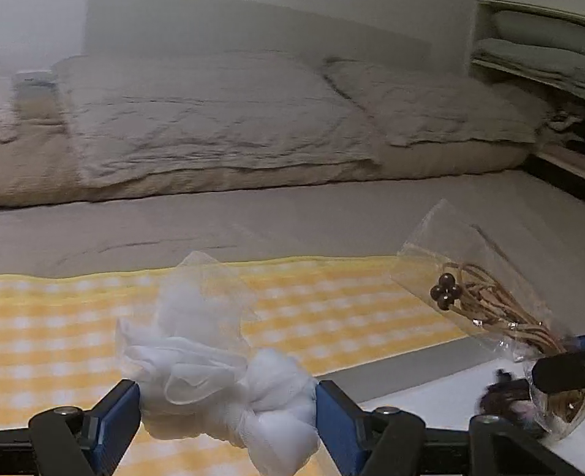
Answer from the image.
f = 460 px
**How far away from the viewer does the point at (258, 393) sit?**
about 13.8 cm

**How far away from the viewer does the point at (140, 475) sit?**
about 30.9 cm

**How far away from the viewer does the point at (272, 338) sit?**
about 50.4 cm

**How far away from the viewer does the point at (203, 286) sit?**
about 15.4 cm

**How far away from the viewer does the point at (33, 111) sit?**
about 79.9 cm

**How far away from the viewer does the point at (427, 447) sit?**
about 9.0 cm

